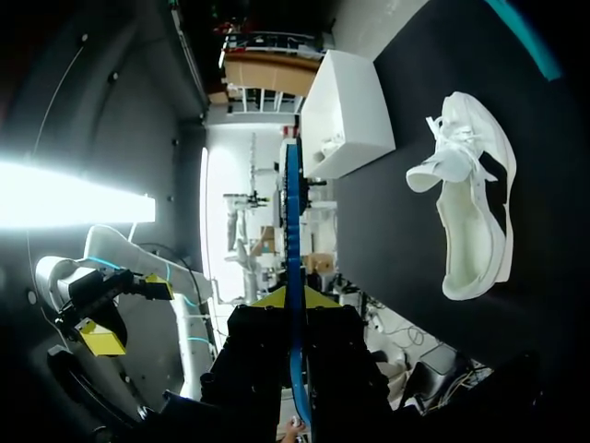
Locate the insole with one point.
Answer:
(292, 268)

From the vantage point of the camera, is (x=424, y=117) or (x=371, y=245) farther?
(x=371, y=245)

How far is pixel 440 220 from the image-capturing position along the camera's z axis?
29.1 cm

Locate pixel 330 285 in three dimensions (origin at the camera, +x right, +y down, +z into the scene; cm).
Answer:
(41.6, 83.5, 228.1)

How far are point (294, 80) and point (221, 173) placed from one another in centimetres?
300.6

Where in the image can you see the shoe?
(472, 217)

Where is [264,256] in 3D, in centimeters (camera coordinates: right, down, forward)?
(-76.6, 90.1, 449.7)

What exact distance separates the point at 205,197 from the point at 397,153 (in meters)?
4.97

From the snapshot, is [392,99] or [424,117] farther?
[392,99]

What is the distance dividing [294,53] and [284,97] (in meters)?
2.20

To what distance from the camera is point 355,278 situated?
636mm

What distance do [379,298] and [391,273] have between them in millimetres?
98

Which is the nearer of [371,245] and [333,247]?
[371,245]

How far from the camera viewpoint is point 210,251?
15.350ft

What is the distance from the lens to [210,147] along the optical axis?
4.72 metres

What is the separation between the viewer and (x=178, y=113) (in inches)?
153.47

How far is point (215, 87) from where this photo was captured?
12.358 ft

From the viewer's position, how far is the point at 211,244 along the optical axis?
469.0cm

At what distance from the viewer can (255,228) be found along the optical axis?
15.008 feet
